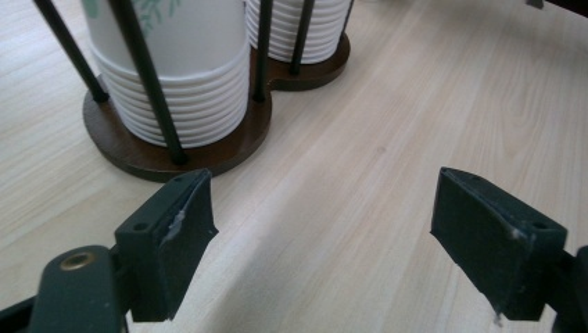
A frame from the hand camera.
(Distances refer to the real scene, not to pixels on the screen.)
As the crow flies, the spot at (104, 292) to the spot at (556, 31) is 50 cm.
As the crow flies, the spot at (286, 120) to the spot at (497, 125) is 17 cm.
As the crow flies, the spot at (137, 142) to the spot at (493, 247) is 16 cm.
In this image, the depth of the spot at (556, 31) is roughly 36 cm.
Relative to the camera, the spot at (497, 125) sits at a depth of 24 cm.
